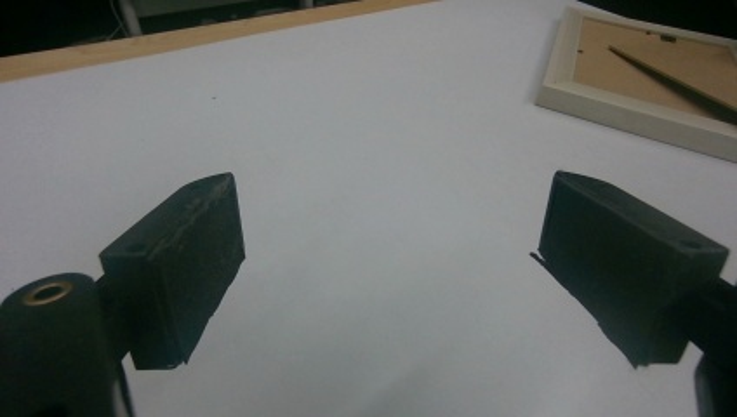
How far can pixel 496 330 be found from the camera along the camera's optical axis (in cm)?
16.9

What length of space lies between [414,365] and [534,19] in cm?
50.5

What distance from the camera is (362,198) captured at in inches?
8.74

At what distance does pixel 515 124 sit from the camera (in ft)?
0.98

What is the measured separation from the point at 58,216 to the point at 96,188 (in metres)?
0.02

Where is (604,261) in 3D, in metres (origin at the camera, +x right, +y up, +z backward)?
(0.050, -0.011, -0.078)

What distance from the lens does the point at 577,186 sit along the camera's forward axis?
0.09 metres

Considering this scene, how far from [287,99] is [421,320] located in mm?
203

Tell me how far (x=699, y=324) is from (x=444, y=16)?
0.48 meters

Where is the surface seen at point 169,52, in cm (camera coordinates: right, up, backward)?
(-17.7, 13.9, -33.5)

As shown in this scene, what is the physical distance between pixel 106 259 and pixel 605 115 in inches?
13.96

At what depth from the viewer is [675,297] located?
0.07 m

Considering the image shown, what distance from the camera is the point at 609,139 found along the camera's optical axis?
29.6cm

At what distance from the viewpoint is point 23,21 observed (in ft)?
4.81

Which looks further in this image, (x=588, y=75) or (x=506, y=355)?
(x=588, y=75)

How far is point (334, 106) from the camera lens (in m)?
0.29

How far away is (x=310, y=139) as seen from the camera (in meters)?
0.26

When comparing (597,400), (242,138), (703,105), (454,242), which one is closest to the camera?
(597,400)

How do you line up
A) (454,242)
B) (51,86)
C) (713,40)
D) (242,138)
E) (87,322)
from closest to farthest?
(87,322)
(454,242)
(242,138)
(51,86)
(713,40)

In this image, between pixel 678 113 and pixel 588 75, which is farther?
pixel 588 75

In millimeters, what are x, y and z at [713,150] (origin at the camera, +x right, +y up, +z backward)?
(268, 44, -289)

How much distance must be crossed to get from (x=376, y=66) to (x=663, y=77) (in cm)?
28.2

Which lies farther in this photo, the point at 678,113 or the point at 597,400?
the point at 678,113
